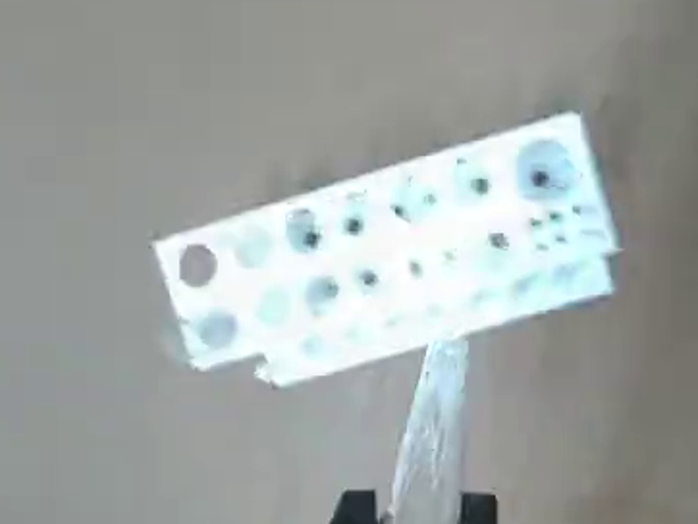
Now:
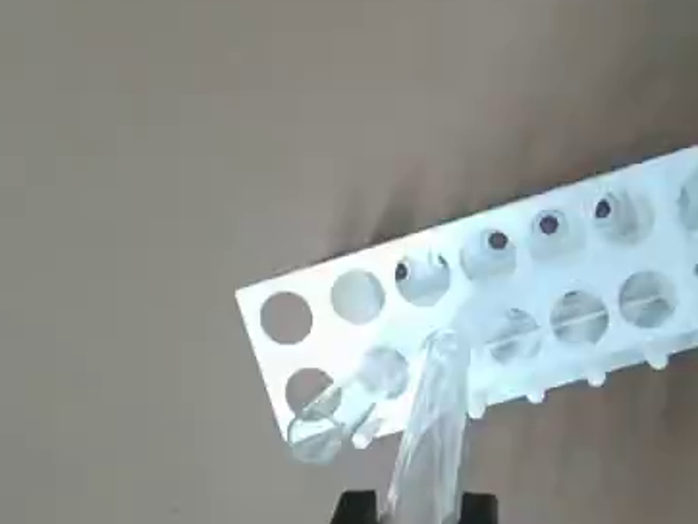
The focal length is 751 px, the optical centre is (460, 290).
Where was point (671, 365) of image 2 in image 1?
[546, 322]
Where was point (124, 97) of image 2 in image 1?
[84, 91]
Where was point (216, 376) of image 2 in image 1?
[160, 331]
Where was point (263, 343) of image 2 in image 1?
[179, 289]
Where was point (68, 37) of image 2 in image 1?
[38, 40]
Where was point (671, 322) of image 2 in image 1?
[509, 270]
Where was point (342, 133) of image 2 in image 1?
[266, 122]
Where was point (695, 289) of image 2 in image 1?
[527, 243]
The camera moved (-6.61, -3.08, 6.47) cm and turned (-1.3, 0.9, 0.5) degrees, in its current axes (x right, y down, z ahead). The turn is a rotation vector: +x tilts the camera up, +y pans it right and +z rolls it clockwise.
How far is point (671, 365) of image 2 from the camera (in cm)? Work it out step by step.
In image 1: (546, 322)
Lens distortion: small
Corrected for the turn = (546, 322) rotated by (1.3, -0.9, -0.5) degrees = (534, 304)
Disparity in x = 534 - 671 = -137 px
Pixels from centre = 534 - 460 = 74 px
Depth = (focal length * move right - pixels from centre * move ahead) / disparity = (751 * (-6.61) - 74 * 6.47) / (-137) = (-4964.11 - 478.78) / (-137) = -5442.89 / (-137) = 39.7 cm
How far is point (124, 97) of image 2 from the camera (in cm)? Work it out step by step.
In image 1: (84, 91)
Lens distortion: small
Corrected for the turn = (84, 91) rotated by (1.3, -0.9, -0.5) degrees = (65, 74)
Disparity in x = 65 - 124 = -59 px
Pixels from centre = 65 - 460 = -395 px
Depth = (focal length * move right - pixels from centre * move ahead) / disparity = (751 * (-6.61) - (-395) * 6.47) / (-59) = (-4964.11 - (-2555.65)) / (-59) = -2408.46 / (-59) = 40.8 cm
